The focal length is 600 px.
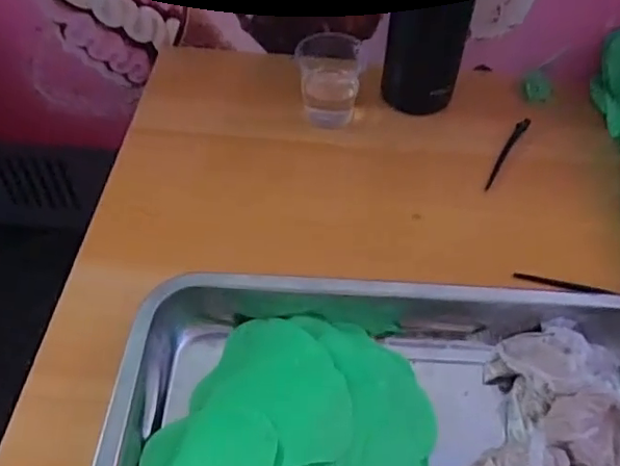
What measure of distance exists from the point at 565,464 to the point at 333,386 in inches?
5.49

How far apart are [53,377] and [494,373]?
294 mm

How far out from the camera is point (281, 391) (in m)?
0.367

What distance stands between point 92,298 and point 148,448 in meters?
0.138

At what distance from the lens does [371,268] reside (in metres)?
0.511

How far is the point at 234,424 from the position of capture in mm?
350

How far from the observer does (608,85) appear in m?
0.632

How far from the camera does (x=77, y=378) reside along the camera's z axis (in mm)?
404

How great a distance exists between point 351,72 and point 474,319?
27.5 cm

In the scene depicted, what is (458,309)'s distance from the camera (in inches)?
17.69

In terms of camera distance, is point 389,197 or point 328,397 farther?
point 389,197

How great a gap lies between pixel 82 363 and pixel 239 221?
0.181 m

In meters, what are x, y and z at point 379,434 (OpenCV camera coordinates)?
(0.041, 0.119, 0.357)

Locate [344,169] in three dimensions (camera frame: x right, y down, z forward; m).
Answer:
(0.033, -0.061, 0.577)

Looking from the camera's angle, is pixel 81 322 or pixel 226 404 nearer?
pixel 226 404

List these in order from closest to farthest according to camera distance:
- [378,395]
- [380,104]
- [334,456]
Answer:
[334,456] → [378,395] → [380,104]

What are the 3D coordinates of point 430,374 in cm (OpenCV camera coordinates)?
(8.3, 9.8, 41.4)

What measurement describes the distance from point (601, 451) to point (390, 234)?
9.55 inches

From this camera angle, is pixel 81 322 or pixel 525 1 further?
pixel 525 1

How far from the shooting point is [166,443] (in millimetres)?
350

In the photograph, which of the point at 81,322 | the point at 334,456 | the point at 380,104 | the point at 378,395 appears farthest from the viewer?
the point at 380,104

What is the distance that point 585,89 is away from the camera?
64.6 centimetres

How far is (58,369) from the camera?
402 mm
